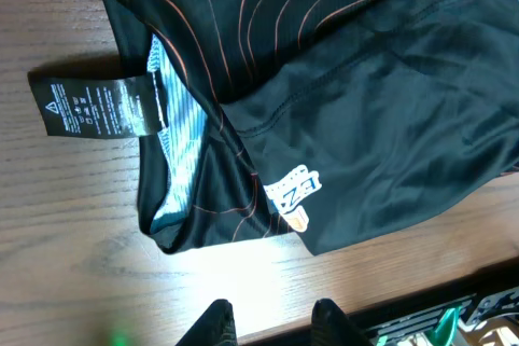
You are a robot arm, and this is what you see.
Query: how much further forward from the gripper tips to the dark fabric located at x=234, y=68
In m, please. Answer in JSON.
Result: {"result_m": 0.111}
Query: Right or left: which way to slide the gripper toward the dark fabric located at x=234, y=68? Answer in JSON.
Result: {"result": "left"}
